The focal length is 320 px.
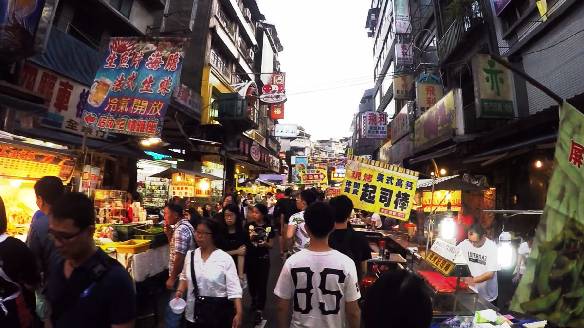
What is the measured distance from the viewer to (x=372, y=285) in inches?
63.7

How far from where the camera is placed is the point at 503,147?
30.3 feet

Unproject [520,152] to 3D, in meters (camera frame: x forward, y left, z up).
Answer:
(8.43, -6.00, 0.29)

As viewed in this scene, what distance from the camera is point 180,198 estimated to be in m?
14.1

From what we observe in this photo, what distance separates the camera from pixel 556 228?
2.00m

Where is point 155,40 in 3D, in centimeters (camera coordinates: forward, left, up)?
(748, 318, 289)

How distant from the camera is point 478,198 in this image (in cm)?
1320

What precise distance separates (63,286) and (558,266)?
3.07 meters

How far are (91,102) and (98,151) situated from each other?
1.57 meters

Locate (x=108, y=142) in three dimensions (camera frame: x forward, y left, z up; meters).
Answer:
(11.84, 6.75, 0.81)

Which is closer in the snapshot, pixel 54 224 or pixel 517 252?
pixel 54 224

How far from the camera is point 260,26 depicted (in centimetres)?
3231

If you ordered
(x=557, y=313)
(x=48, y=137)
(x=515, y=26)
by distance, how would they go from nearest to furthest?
(x=557, y=313) < (x=48, y=137) < (x=515, y=26)

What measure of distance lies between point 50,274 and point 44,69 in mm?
9696

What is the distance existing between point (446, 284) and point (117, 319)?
366 cm

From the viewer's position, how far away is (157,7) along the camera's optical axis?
1430 centimetres

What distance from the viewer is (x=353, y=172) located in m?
6.78

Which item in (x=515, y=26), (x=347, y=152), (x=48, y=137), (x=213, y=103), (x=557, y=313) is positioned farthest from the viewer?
(x=347, y=152)

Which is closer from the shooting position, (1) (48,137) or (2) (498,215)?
(1) (48,137)

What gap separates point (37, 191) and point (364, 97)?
53.6 metres

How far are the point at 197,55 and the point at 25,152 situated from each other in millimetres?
14722

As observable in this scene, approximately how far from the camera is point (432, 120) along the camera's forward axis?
45.2 ft

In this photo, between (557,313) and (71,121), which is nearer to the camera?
(557,313)
